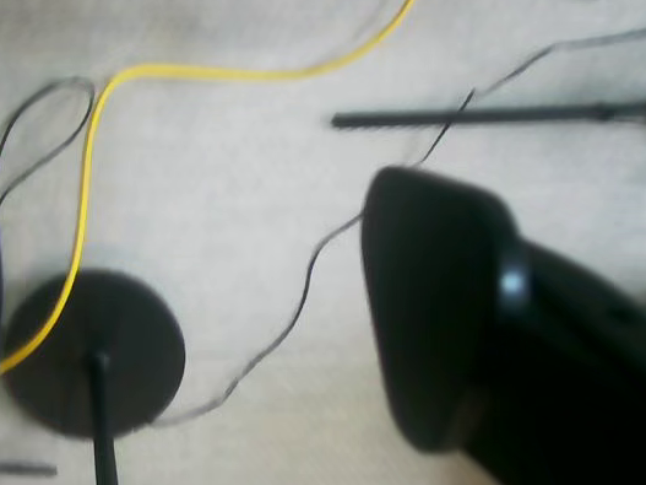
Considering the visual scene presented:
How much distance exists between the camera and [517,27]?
2.821ft

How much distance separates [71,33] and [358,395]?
1.968ft

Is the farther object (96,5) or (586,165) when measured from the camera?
(586,165)

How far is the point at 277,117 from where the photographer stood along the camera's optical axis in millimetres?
789

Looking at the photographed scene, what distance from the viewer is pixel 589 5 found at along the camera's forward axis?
885 mm

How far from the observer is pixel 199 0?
713mm

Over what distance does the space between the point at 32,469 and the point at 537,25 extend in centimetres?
82.7

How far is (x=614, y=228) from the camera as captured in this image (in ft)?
3.30

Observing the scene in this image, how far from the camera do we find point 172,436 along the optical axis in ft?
2.88

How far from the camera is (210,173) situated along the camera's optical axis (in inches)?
30.77

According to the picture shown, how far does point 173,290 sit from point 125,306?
64 millimetres

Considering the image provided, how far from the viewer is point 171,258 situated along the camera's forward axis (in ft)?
2.62

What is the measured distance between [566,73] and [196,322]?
53.4 centimetres

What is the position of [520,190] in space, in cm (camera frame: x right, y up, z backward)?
(23.4, 6.4, -93.7)

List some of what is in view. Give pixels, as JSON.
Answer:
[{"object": "yellow cable", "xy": [240, 75]}]

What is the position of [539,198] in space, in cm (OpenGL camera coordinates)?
(26.0, 5.5, -95.0)
